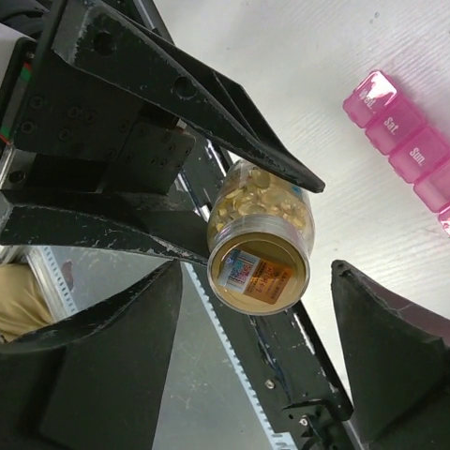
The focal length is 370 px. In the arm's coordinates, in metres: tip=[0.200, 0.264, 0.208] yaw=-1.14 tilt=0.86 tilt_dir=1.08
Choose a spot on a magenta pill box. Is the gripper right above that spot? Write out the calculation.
Magenta pill box: pixel (449, 177)
Where the gripper would land: (256, 267)
Offset right in the picture ≈ 0.045 m
Offset up in the picture ≈ 0.024 m
Picture right, in the arm's axes = (cos(yaw), sin(yaw)) = (cos(-1.14), sin(-1.14)) = (0.418, -0.909)
Picture up, in the arm's axes = (-sin(yaw), cos(yaw)) = (0.909, 0.418)
Move = offset right × picture right + offset up × picture up = 0.045 × (0.418, -0.909) + 0.024 × (0.909, 0.418) = (0.041, -0.031) m
Goal = tip + move = (0.200, 0.264) + (0.041, -0.031) = (0.241, 0.233) m
Distance to move = √(0.041² + (-0.031)²) = 0.051 m
Lined up (within 0.02 m)? 0.051 ≥ 0.02, so no
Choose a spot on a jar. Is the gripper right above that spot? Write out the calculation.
Jar: pixel (262, 224)
Where the gripper would land: (256, 267)
Offset right in the picture ≈ 0.007 m
Offset up in the picture ≈ 0.020 m
Picture right, in the arm's axes = (cos(yaw), sin(yaw)) = (cos(-1.14), sin(-1.14)) = (0.418, -0.909)
Picture up, in the arm's axes = (-sin(yaw), cos(yaw)) = (0.909, 0.418)
Move = offset right × picture right + offset up × picture up = 0.007 × (0.418, -0.909) + 0.020 × (0.909, 0.418) = (0.021, 0.002) m
Goal = tip + move = (0.200, 0.264) + (0.021, 0.002) = (0.221, 0.266) m
Distance to move = √(0.021² + 0.002²) = 0.021 m
Lined up (within 0.02 m)? 0.021 ≥ 0.02, so no
